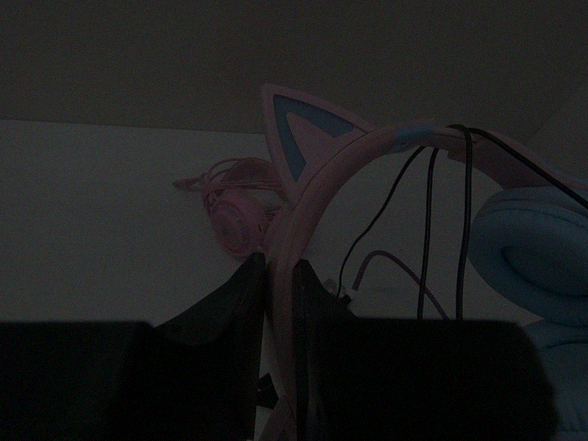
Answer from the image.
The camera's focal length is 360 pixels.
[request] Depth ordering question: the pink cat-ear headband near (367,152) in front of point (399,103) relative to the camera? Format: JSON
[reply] {"estimate": true}
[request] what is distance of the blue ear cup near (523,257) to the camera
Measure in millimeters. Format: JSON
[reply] {"estimate_mm": 191}
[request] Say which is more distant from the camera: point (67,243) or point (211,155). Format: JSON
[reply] {"estimate": "point (211,155)"}
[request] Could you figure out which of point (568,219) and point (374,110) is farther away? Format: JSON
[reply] {"estimate": "point (374,110)"}
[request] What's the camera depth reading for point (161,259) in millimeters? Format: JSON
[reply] {"estimate_mm": 576}
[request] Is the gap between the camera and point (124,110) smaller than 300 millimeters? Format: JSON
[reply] {"estimate": false}
